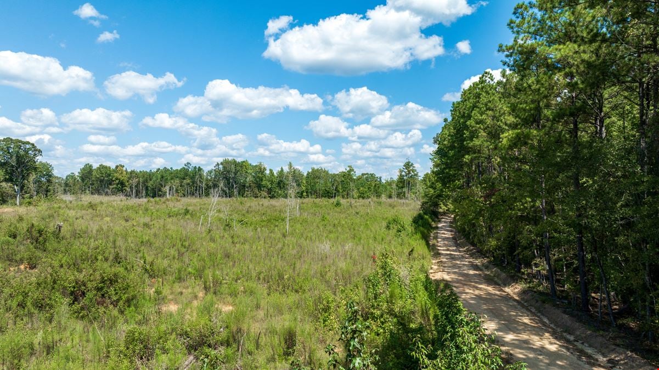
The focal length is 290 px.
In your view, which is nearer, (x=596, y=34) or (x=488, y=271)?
(x=596, y=34)

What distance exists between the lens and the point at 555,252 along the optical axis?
42.5ft

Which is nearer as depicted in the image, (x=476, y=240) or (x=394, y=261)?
(x=394, y=261)

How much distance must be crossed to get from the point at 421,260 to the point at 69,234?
64.2ft

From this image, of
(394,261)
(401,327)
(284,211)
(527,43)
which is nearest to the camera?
(401,327)

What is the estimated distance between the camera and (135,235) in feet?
58.4

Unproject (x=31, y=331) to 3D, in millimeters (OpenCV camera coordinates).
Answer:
(-7701, 3786, 7535)

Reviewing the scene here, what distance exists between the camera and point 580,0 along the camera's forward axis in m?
8.94

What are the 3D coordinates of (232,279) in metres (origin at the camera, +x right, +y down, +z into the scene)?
(-4.43, 4.35, 13.36)

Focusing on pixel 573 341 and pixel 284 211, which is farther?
pixel 284 211

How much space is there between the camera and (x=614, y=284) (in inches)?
337

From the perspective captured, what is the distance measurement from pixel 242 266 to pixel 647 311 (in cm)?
1464

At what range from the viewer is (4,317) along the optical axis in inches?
328

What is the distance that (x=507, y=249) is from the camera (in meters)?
18.1

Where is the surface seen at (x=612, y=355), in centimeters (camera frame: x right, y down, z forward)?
(728, 439, 750)

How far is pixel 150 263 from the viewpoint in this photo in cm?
1361

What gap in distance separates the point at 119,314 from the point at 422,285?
34.4ft

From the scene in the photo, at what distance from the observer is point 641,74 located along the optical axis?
25.3 feet

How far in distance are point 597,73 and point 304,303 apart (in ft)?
36.9

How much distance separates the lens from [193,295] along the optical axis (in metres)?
11.9

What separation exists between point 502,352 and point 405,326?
2.60m

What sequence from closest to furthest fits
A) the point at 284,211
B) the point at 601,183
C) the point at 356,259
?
the point at 601,183 → the point at 356,259 → the point at 284,211

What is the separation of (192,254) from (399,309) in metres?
12.1
